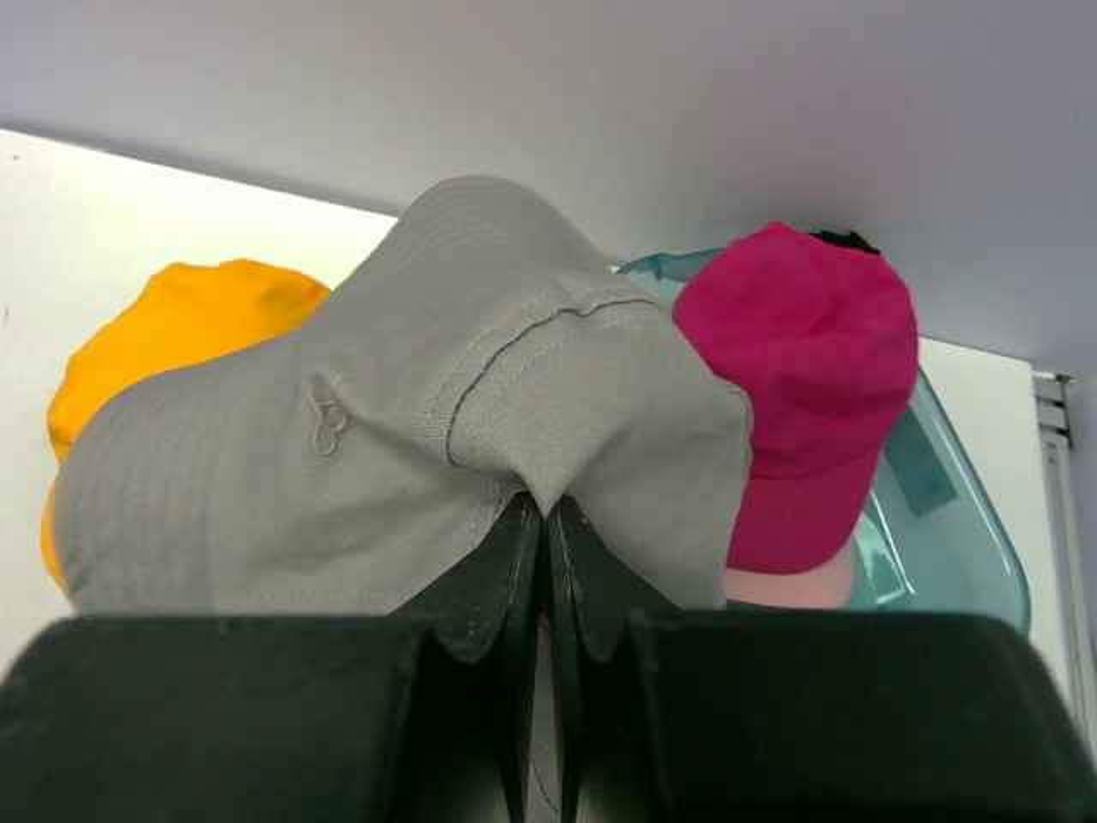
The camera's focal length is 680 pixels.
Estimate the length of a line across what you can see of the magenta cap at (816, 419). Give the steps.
Physical size ≈ 24.4 cm
Opposite edges: (774, 224), (844, 544)
Apparent size = √((844 - 774)² + (544 - 224)²) = 328 px
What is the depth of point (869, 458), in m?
0.489
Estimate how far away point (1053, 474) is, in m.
0.622
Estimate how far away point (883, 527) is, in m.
0.552
